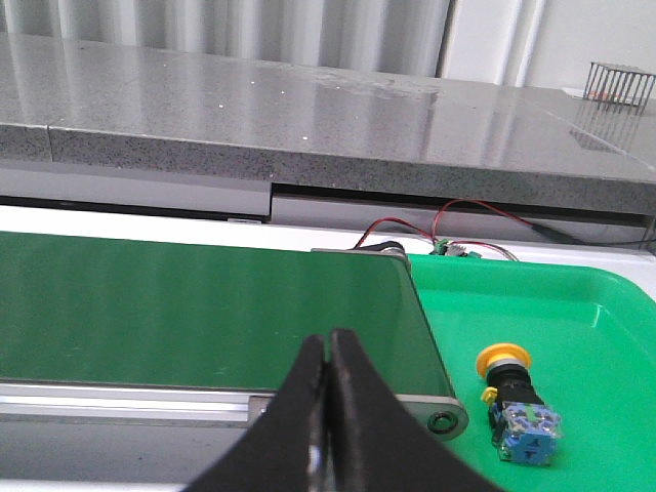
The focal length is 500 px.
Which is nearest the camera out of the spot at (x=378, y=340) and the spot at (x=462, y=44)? The spot at (x=378, y=340).
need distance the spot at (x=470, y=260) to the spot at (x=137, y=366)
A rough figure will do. Approx. 327 millimetres.
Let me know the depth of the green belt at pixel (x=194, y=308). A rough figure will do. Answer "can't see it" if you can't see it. Approx. 315 millimetres.
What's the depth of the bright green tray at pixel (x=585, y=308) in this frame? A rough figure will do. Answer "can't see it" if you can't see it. Approx. 485 millimetres.
